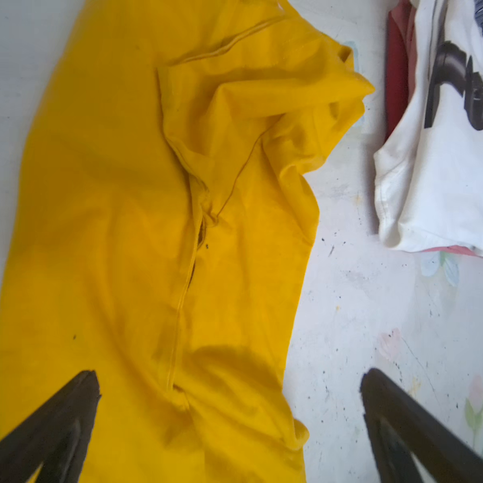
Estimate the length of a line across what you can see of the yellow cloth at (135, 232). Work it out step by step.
Physical span ≈ 20.1 cm
Endpoints: (17, 212), (306, 263)
Apparent span = √((306 - 17)² + (263 - 212)²) = 293 px
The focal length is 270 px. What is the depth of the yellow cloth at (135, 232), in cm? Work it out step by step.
Depth = focal length × physical span / apparent span = 270 × 20.1 / 293 = 18.5 cm
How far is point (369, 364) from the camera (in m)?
0.27
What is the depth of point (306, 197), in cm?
21.1
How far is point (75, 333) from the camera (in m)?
0.16
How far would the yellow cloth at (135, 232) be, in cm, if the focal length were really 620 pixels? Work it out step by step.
Depth = focal length × physical span / apparent span = 620 × 20.1 / 293 = 42.5 cm
